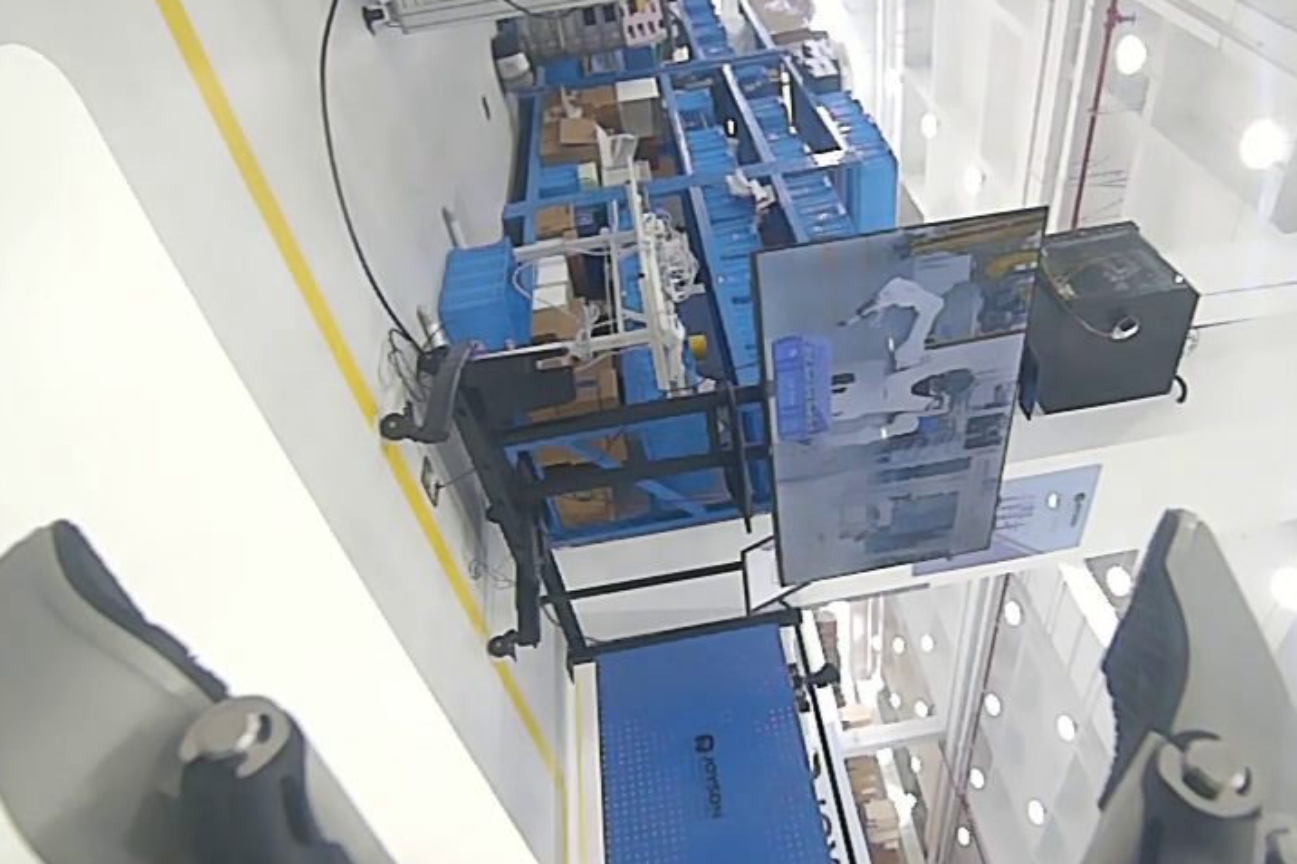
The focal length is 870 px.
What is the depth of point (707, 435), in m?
3.101
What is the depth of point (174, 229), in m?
1.479
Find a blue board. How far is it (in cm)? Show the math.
Location: (709, 810)
Endpoints: (604, 819), (811, 778)
Size in the image = √((811 - 604)² + (819 - 778)²) = 211 px
Real size ≈ 90.1 cm
Distance from the camera = focal length × real size / size in the image = 870 × 90.1 / 211 = 371.5 cm
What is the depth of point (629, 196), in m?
3.596
